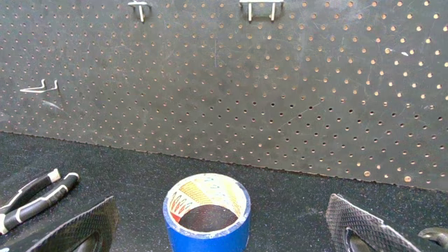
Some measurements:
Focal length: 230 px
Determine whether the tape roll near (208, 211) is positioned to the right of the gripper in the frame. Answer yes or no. No
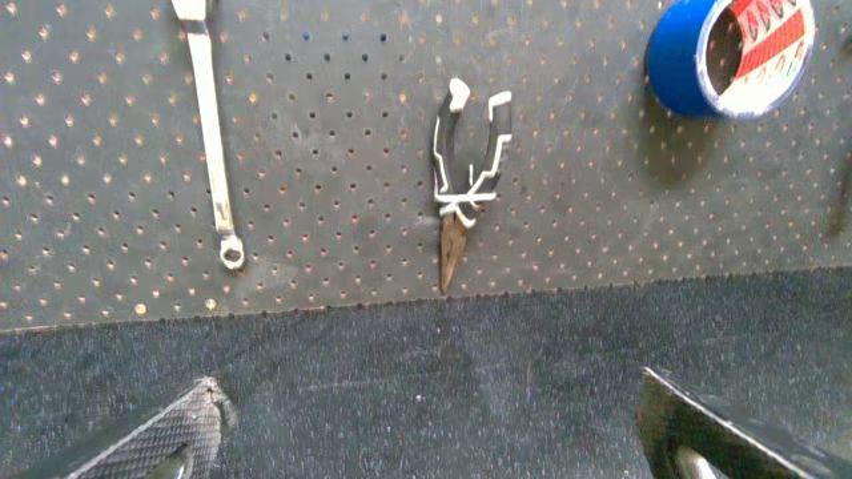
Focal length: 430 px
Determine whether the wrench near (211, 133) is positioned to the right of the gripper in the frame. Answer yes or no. No
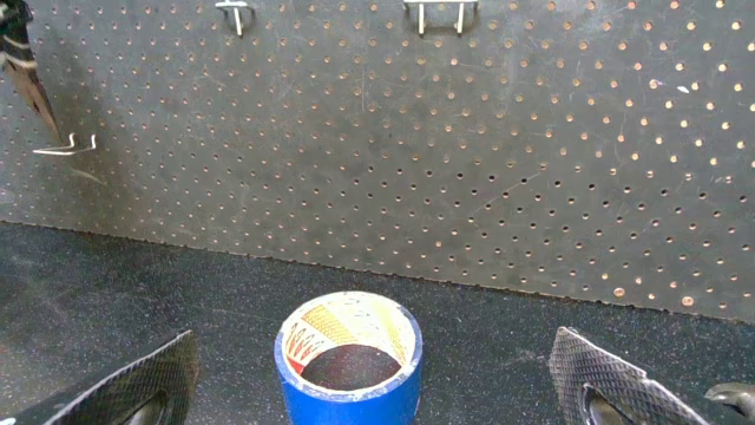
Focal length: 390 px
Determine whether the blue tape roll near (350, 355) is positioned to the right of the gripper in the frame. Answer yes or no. No
